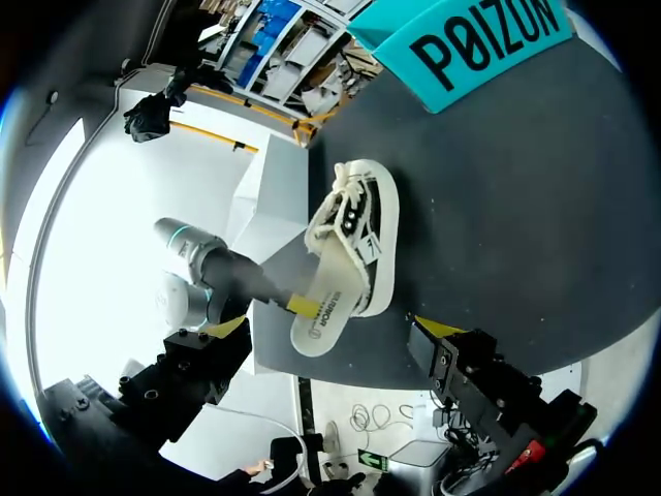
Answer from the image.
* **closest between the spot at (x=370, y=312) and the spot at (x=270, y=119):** The spot at (x=370, y=312).
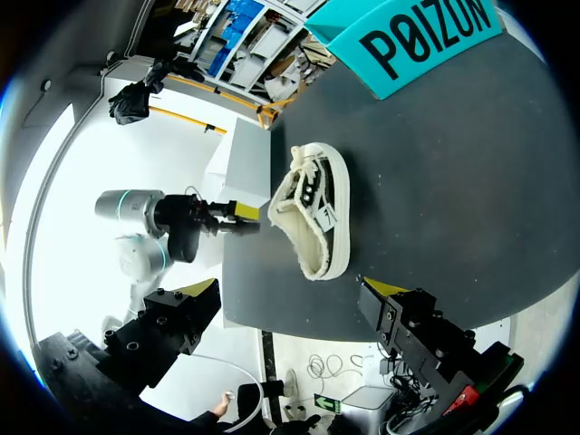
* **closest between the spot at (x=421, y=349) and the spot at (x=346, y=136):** The spot at (x=421, y=349).
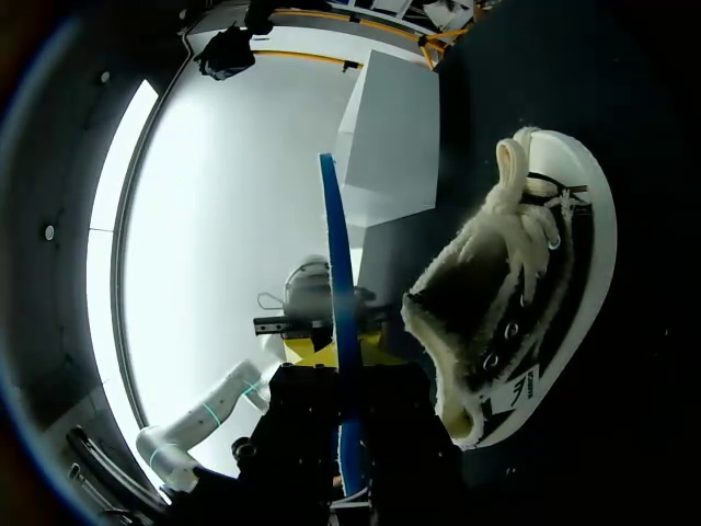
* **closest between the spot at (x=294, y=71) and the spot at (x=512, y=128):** The spot at (x=512, y=128).
